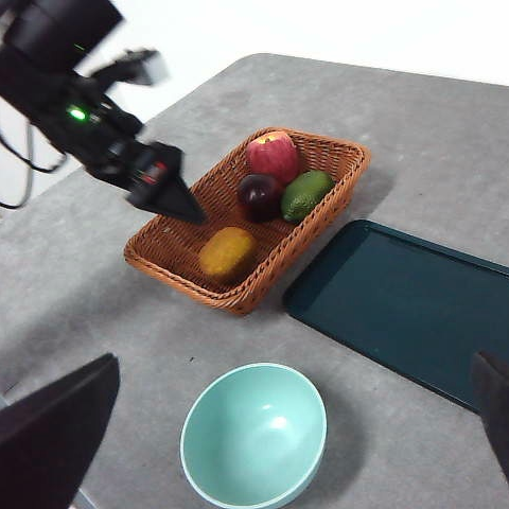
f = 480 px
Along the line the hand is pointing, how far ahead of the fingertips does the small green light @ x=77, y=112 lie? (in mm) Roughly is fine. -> 310 mm
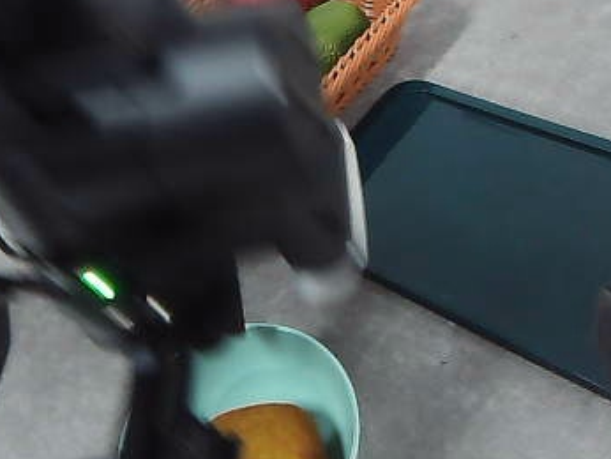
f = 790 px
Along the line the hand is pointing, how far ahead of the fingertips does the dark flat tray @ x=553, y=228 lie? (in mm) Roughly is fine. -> 325 mm
